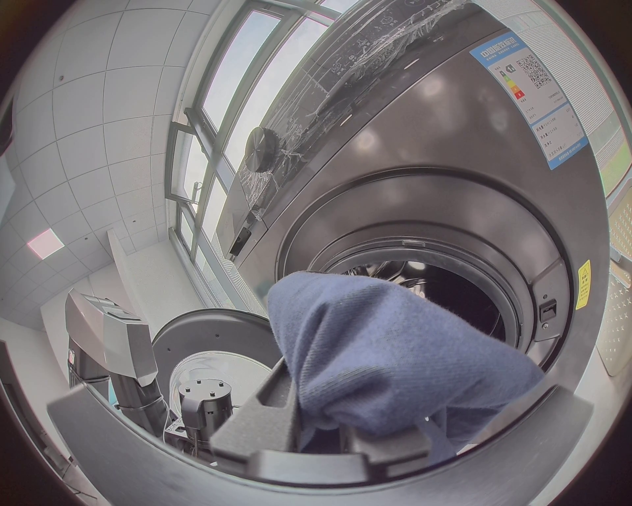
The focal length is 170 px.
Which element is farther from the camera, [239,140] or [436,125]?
[239,140]

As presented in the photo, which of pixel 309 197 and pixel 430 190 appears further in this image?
pixel 309 197

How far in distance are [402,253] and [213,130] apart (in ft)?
7.021

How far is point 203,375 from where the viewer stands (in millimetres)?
249

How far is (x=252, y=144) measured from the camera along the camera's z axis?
0.194 m

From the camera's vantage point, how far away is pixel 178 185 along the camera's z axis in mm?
2201

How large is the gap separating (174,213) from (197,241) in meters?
1.300

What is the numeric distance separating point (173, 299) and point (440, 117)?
414.8cm

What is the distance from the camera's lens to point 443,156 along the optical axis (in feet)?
0.337

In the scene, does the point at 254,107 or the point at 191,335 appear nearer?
the point at 191,335

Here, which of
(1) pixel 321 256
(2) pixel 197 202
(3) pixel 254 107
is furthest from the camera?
(2) pixel 197 202

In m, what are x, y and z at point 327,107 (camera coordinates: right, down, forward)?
(0.010, -0.133, 0.128)

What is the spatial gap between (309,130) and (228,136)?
175.2 centimetres

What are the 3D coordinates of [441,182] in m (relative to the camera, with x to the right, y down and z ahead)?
(0.102, -0.057, 0.114)

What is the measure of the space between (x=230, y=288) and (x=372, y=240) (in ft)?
8.603

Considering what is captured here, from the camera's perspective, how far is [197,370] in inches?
9.96

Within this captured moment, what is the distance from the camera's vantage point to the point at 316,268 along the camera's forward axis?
244 mm

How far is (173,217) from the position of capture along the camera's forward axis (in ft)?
9.711

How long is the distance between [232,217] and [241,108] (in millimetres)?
1534

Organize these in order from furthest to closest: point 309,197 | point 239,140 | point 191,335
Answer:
point 239,140 → point 191,335 → point 309,197

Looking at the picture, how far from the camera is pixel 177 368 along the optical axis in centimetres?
25.6

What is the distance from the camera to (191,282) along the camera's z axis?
3163 millimetres

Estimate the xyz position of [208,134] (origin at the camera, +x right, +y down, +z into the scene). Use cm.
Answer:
(-117.0, -127.6, 142.1)
